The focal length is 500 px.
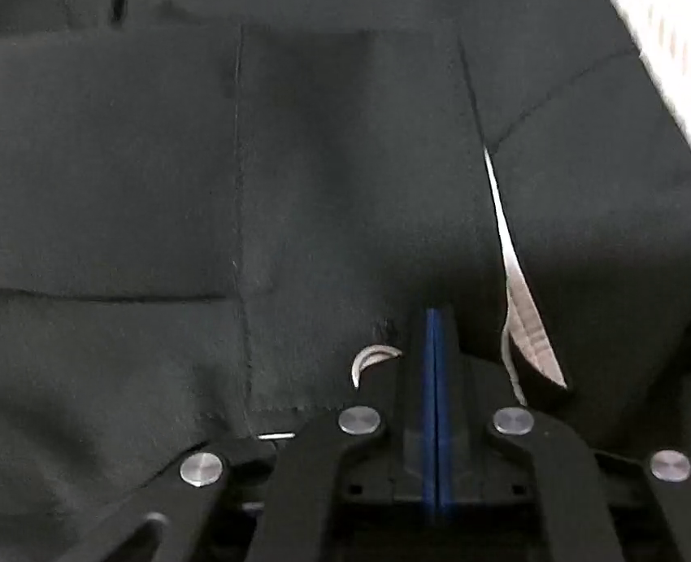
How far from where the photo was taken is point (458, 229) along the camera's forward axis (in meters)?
0.130

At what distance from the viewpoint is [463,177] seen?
0.445 ft

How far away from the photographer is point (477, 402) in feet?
0.282

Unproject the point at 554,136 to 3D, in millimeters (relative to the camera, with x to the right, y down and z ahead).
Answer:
(63, -43, 136)

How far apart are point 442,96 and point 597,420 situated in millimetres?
104

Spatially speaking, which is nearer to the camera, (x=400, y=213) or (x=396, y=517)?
(x=396, y=517)

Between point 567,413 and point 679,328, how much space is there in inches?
1.61

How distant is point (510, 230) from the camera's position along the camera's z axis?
129mm

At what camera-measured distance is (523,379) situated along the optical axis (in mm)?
120

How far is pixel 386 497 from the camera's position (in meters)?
0.072

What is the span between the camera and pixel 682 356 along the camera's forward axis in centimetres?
11.7

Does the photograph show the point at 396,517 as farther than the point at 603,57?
No

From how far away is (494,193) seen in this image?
0.135 m

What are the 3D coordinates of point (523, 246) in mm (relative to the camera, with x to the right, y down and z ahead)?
(47, -9, 127)

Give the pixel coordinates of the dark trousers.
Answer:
(289, 171)

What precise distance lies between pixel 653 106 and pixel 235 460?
157 millimetres

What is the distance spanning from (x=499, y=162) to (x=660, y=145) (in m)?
0.054
